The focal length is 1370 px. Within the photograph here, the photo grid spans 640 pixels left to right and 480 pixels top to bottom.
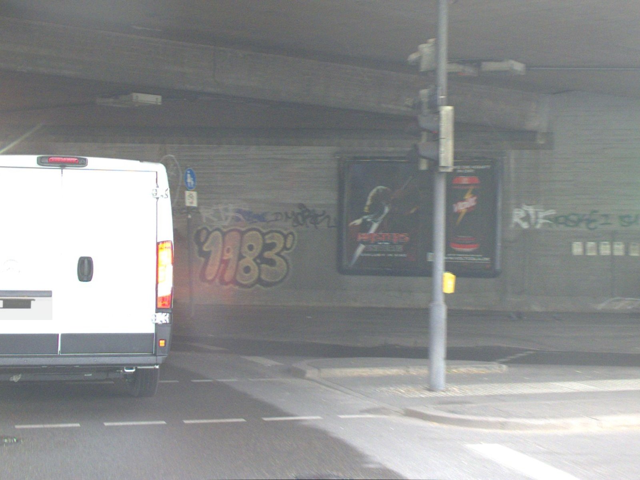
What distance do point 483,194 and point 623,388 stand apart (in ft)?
59.6

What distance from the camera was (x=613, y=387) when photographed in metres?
13.8

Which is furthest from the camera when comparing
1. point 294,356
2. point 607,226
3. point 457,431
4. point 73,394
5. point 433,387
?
point 607,226

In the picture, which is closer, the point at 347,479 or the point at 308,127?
the point at 347,479

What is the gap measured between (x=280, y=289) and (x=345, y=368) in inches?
696

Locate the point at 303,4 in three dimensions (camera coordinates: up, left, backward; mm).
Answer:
(2832, 199, -16558)

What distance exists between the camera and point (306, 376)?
15.0 m

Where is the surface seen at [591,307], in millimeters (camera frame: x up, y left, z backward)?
(-1509, -6140, -31077)

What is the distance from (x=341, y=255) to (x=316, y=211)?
1200mm

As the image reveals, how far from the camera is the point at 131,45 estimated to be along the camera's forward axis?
2401 cm

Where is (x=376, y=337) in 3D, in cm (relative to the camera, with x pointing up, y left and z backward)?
(-155, -91, -2193)

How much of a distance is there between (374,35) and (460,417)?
8.99 metres

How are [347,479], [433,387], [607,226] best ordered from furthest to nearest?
[607,226]
[433,387]
[347,479]

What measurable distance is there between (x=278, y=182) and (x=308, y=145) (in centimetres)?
116

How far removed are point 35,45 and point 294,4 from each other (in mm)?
7681

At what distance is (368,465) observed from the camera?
8.86 metres

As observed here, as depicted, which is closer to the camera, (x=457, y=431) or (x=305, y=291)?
(x=457, y=431)

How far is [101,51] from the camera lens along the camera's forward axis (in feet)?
77.6

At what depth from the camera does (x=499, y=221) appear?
3157 cm

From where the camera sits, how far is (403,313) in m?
28.5

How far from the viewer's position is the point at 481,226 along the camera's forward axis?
31641 mm

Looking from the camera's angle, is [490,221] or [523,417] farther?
[490,221]

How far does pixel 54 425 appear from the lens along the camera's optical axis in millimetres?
10889
